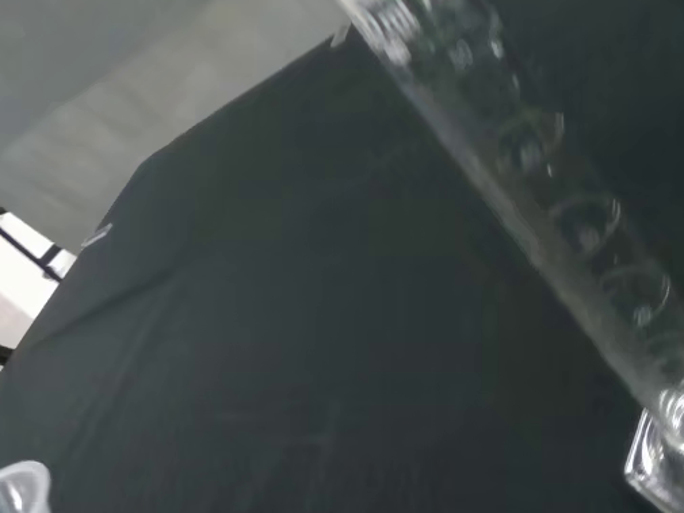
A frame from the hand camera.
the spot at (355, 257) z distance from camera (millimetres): 510
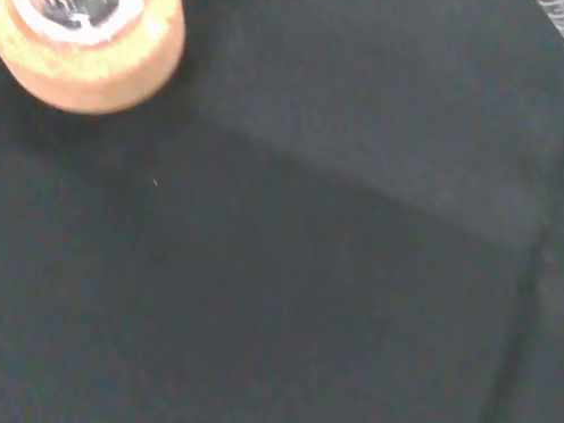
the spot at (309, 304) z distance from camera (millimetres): 290
